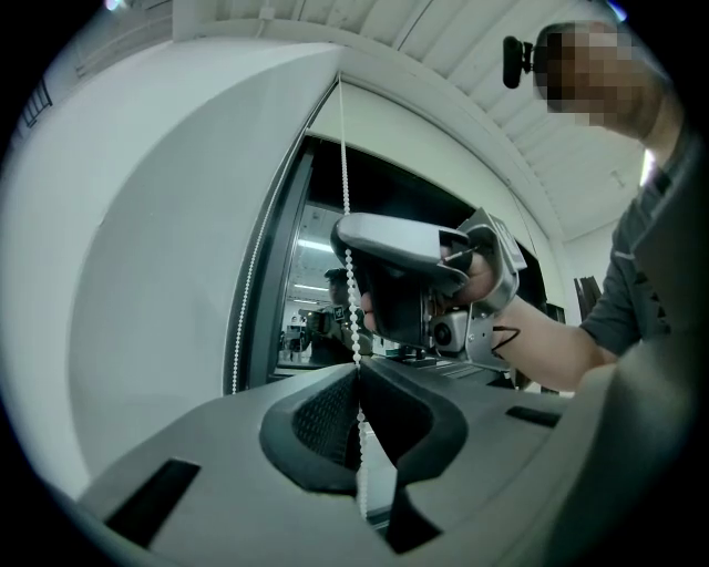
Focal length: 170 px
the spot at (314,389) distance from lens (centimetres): 7
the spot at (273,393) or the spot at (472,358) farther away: spot at (472,358)
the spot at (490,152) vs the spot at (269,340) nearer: spot at (269,340)
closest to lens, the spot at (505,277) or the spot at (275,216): spot at (505,277)
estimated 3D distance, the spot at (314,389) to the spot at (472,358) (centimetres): 12
